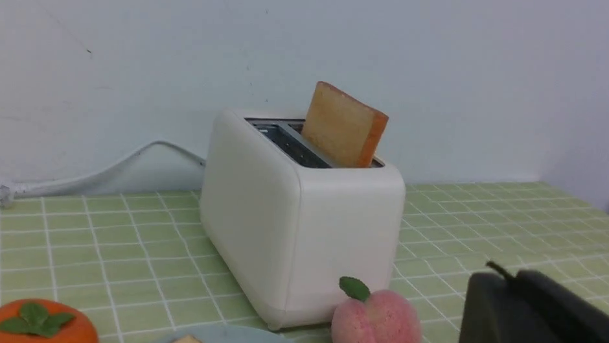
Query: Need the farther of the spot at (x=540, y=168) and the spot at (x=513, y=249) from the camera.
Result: the spot at (x=540, y=168)
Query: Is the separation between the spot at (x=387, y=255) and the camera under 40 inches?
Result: yes
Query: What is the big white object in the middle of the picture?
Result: A toaster
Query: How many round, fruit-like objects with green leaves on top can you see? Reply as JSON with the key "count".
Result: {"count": 2}
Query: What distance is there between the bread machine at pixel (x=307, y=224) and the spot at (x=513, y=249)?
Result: 19.8 inches
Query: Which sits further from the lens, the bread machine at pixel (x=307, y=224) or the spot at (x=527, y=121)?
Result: the spot at (x=527, y=121)
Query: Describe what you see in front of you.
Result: A white toaster with a slice of bread sticking out of it stands on a green tiled surface, with a pale wall behind. In front of it are a pinkish-red fruit-like object with a green leaf, part of a light-coloured plate, and an orange-red object with green leaves at the left. A dark, blurry shape shows at the lower right.
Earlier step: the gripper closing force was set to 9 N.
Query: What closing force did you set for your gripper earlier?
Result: I set the gripper closing force to 9 N.
